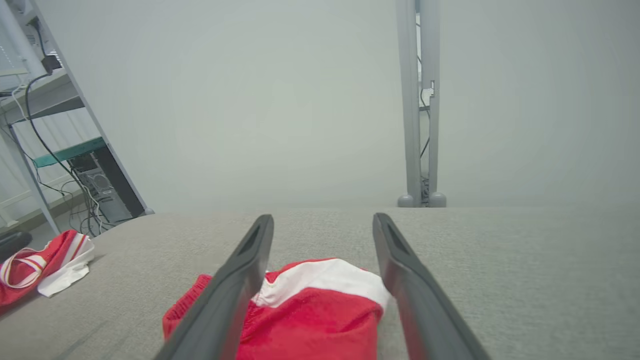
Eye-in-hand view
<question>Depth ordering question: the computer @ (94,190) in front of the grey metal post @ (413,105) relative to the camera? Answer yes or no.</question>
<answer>No.</answer>
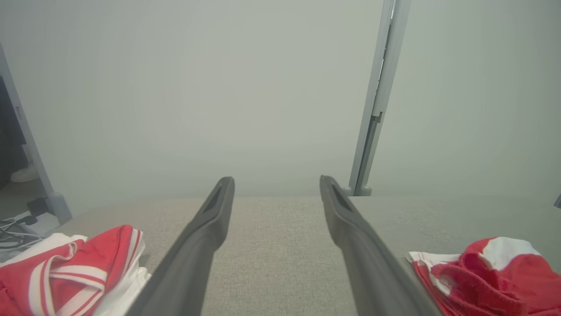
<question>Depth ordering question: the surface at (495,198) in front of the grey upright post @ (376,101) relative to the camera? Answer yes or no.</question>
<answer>Yes.</answer>
